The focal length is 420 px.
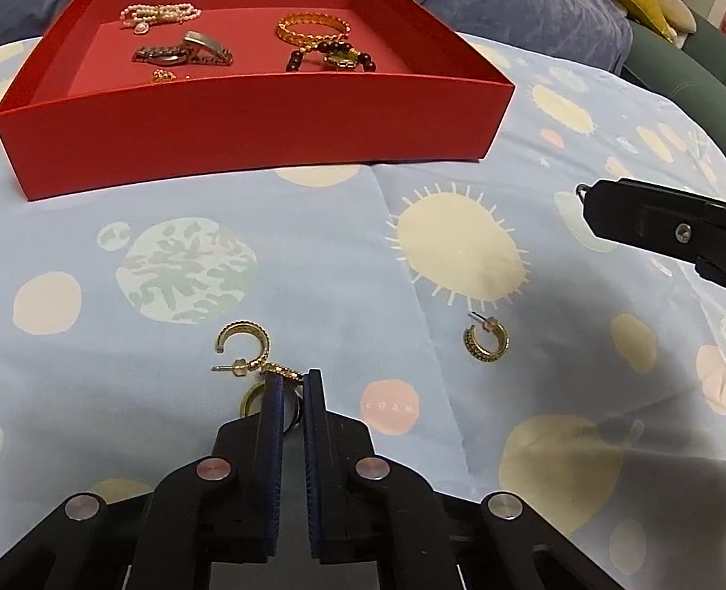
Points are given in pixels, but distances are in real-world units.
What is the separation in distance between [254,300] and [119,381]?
2.19 inches

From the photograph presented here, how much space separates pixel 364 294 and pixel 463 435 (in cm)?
6.3

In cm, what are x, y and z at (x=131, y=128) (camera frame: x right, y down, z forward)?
(-9.1, -6.7, 14.3)

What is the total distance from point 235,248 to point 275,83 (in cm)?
6.8

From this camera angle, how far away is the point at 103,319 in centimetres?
12.8

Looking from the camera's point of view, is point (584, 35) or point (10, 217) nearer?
point (10, 217)

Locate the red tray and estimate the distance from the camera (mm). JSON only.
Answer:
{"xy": [254, 130], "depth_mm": 167}

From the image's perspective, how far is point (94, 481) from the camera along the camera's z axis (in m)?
0.099

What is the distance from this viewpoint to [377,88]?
16.8 centimetres

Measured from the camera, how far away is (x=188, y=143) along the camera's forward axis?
161mm

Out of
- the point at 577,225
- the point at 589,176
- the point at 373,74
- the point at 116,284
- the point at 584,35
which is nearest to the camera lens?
the point at 116,284

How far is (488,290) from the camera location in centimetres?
17.7

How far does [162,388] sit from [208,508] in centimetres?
6.4

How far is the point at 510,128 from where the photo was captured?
0.868 ft

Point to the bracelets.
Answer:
(315,30)

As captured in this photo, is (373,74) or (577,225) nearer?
(373,74)

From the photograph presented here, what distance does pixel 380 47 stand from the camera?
0.968 feet

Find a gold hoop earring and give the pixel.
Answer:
(257,400)

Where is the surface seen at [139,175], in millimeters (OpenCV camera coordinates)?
(-97, -53, 163)

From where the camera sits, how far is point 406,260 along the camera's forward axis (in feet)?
0.577
